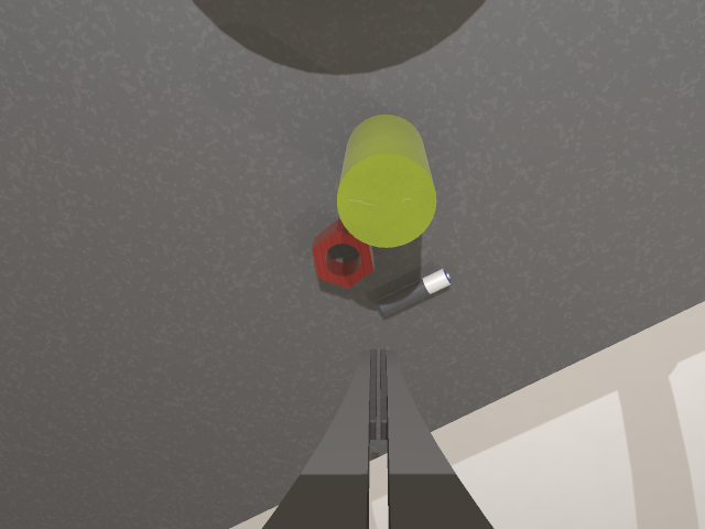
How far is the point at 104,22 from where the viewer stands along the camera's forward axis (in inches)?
11.37

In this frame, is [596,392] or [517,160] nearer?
[517,160]

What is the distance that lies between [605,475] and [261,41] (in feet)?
5.174

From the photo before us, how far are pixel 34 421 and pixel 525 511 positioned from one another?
149.7cm

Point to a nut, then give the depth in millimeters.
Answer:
(337, 268), 336 millimeters

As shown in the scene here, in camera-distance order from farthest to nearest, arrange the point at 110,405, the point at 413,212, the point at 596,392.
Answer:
1. the point at 596,392
2. the point at 110,405
3. the point at 413,212

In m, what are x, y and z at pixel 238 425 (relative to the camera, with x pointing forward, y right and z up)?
(0.404, -0.080, -0.113)

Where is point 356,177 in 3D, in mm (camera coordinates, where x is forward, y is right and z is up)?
(241, 2, 36)

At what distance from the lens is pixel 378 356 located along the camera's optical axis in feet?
1.223

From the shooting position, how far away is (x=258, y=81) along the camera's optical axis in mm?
298

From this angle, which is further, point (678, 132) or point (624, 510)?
point (624, 510)

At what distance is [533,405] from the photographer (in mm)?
1430

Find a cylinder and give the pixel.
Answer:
(386, 183)

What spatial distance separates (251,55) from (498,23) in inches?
4.87

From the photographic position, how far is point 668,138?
11.91 inches

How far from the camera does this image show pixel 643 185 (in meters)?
0.315

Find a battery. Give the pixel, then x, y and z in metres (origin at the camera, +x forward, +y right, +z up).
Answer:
[414,291], at (0.339, 0.037, -0.016)

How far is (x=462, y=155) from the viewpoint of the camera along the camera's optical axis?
31.1 centimetres

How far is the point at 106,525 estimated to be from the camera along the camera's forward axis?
456mm

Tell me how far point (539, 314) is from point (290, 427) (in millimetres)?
185
